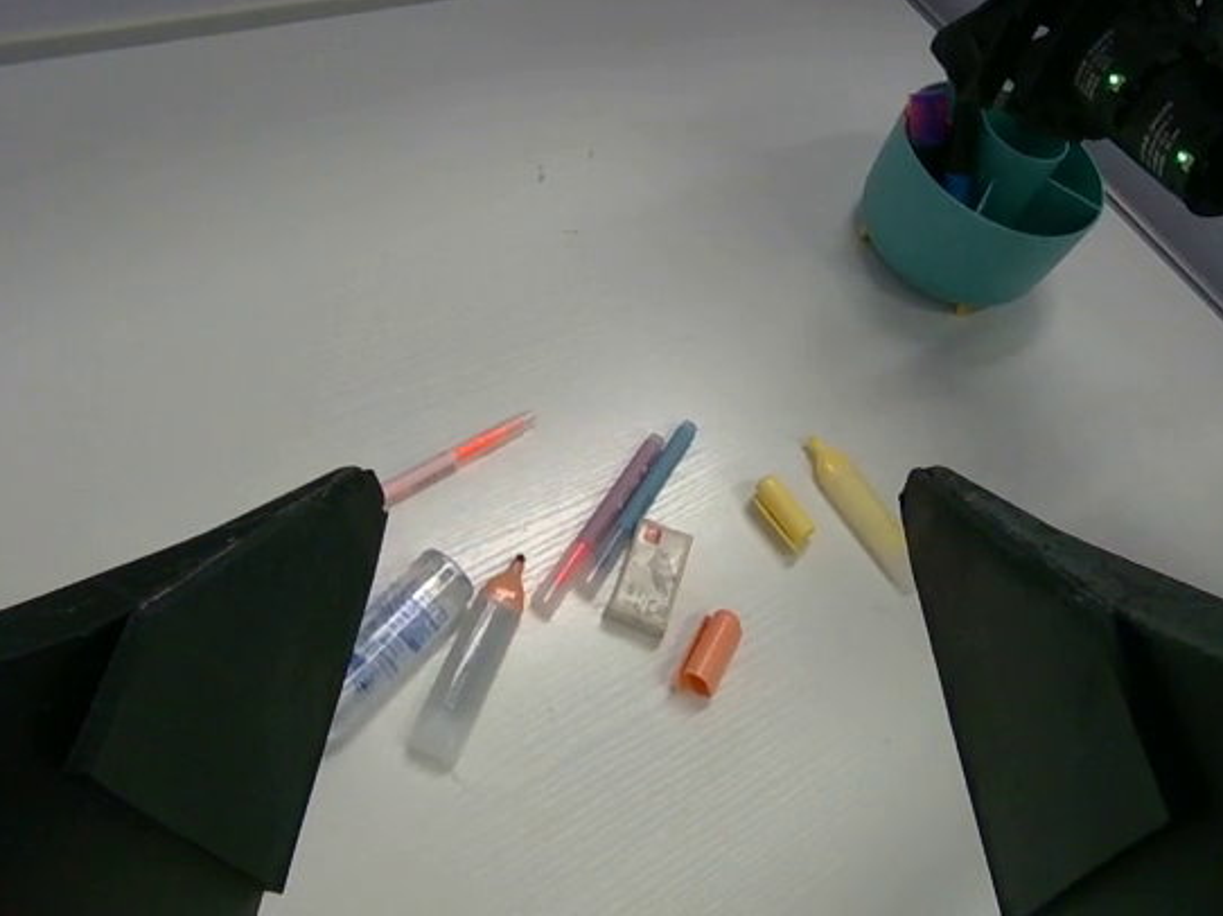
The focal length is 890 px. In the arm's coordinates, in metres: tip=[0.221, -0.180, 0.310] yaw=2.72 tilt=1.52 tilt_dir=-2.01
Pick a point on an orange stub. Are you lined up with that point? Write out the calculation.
Orange stub: pixel (716, 644)
Spot straight below the gripper: (497, 812)
Gap right in the image ~ 0.096 m
Gap up in the image ~ 0.077 m
Image right, in the arm's axes = (cos(yaw), sin(yaw)) = (cos(2.72), sin(2.72)) = (-0.912, 0.409)
Image up, in the arm's axes = (-sin(yaw), cos(yaw)) = (-0.409, -0.912)
Move = gap right * image right + gap up * image up = 0.096 * (-0.912, 0.409) + 0.077 * (-0.409, -0.912) = (-0.119, -0.031) m
Goal = tip + move = (0.221, -0.180) + (-0.119, -0.031) = (0.102, -0.211) m
Distance to move = sqrt((-0.119)**2 + (-0.031)**2) = 0.123 m
Lined up (within 0.02 m)? 0.123 >= 0.02, so no
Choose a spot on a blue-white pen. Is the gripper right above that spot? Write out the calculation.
Blue-white pen: pixel (675, 447)
Spot straight below the gripper: (497, 812)
Gap right in the image ~ 0.078 m
Gap up in the image ~ 0.191 m
Image right, in the arm's axes = (cos(yaw), sin(yaw)) = (cos(2.72), sin(2.72)) = (-0.912, 0.409)
Image up, in the arm's axes = (-sin(yaw), cos(yaw)) = (-0.409, -0.912)
Move = gap right * image right + gap up * image up = 0.078 * (-0.912, 0.409) + 0.191 * (-0.409, -0.912) = (-0.149, -0.142) m
Goal = tip + move = (0.221, -0.180) + (-0.149, -0.142) = (0.072, -0.322) m
Distance to move = sqrt((-0.149)**2 + (-0.142)**2) = 0.206 m
Lined up (within 0.02 m)? 0.206 >= 0.02, so no
